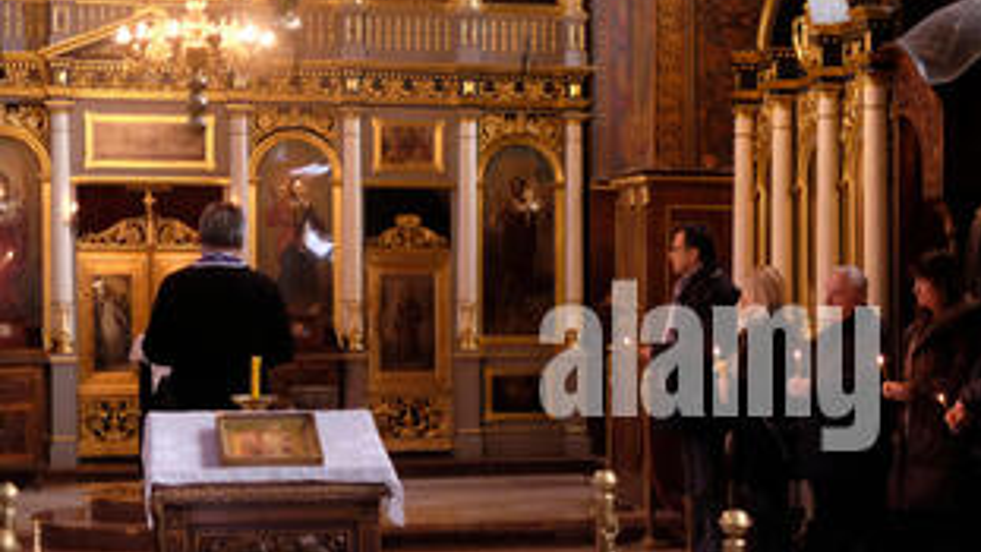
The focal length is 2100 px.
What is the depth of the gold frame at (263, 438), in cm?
691.6
